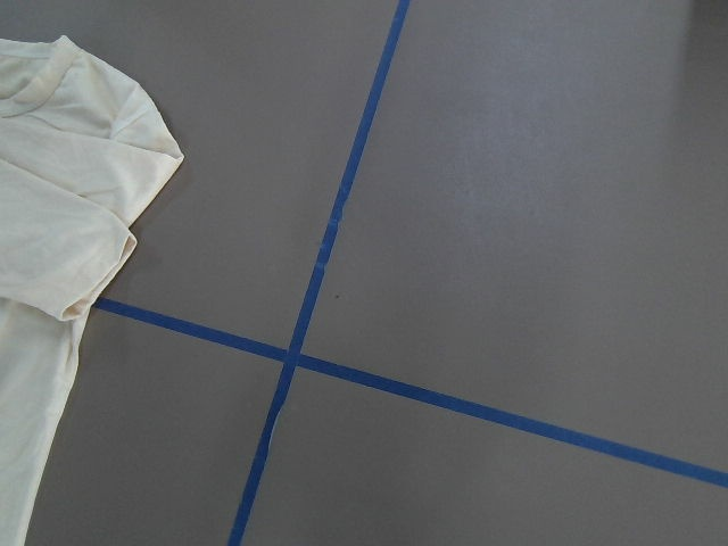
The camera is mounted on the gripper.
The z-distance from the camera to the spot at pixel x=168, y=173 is 45.4 cm.
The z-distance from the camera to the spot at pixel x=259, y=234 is 44.3 cm.
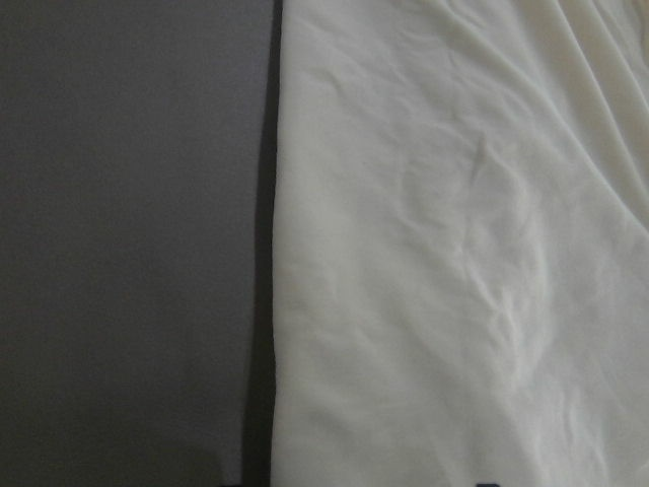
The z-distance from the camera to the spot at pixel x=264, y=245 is 16.8 cm.
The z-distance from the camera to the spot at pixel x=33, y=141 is 14.2 cm.
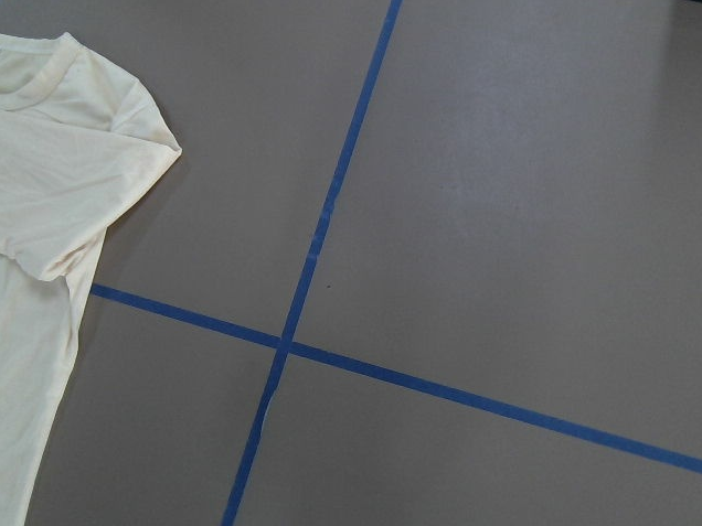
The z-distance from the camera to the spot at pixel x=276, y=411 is 41.0 cm.
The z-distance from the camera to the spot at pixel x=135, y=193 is 44.8 cm.
